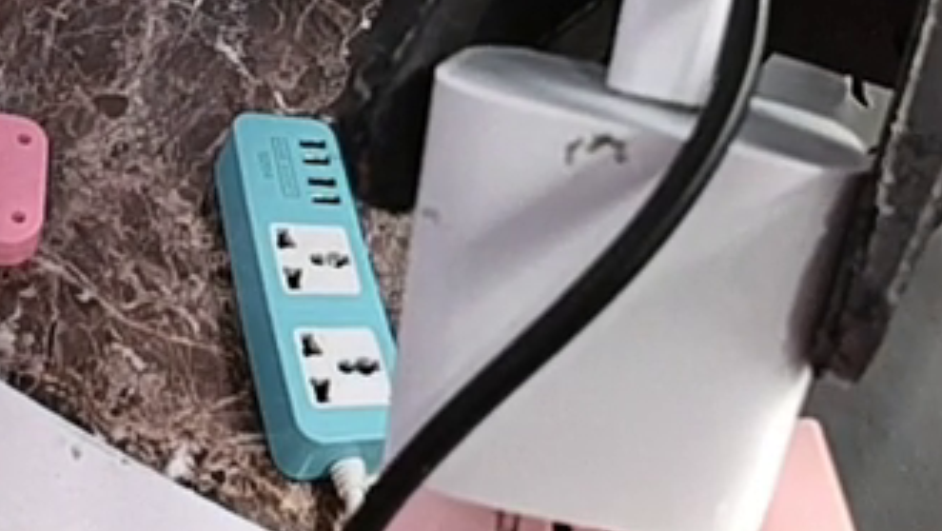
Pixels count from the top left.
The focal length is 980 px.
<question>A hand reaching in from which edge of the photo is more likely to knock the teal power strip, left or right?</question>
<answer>left</answer>
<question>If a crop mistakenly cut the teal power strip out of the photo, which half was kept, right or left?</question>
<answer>right</answer>
